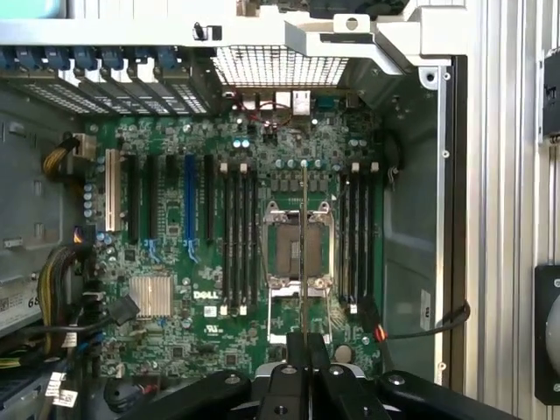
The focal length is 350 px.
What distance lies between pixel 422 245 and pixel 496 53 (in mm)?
268

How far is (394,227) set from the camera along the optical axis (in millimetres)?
353

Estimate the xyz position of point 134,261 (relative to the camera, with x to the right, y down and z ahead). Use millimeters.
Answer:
(-159, 52, 375)

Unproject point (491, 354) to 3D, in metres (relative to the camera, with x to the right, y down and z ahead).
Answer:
(0.246, 0.163, 0.395)

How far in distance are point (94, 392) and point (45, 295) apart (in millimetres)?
155

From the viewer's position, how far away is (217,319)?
14.93 inches

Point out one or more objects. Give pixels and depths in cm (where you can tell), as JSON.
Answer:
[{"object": "ram", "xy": [304, 263]}, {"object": "CPU socket", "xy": [284, 249], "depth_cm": 37.6}]

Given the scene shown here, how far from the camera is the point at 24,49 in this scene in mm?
245

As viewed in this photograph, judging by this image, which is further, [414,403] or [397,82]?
[397,82]

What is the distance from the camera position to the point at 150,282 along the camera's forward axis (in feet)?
1.217

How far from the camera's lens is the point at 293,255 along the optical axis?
0.376 metres

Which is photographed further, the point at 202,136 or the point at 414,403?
the point at 202,136

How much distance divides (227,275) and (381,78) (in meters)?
0.245

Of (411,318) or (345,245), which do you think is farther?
(345,245)

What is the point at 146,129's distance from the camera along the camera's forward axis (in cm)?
37.6

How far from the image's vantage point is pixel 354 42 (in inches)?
9.36

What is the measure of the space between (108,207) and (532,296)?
0.490 metres

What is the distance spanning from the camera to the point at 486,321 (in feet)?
1.295
